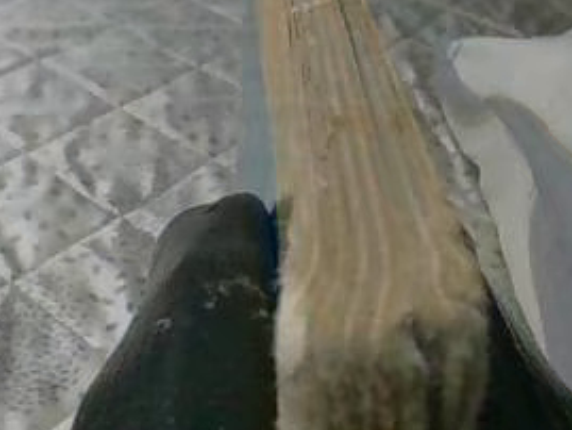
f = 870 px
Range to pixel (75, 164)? Roughly 63.5 cm.
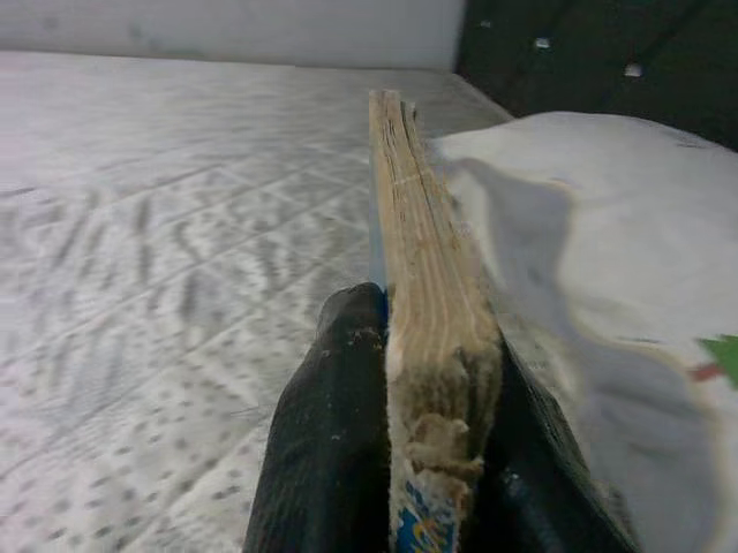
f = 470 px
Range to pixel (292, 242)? Roughly 57.2 cm.
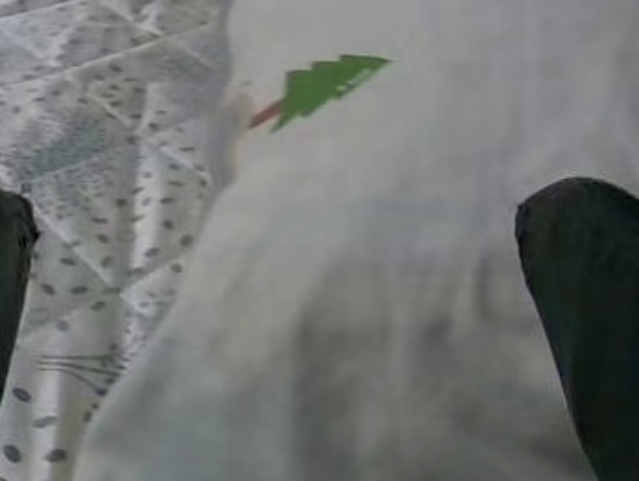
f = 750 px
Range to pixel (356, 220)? Roughly 23.8 cm.
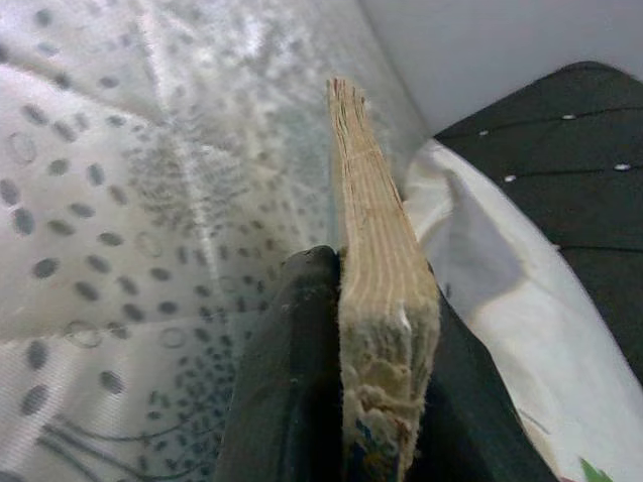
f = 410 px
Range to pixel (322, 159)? Roughly 34.1 cm.
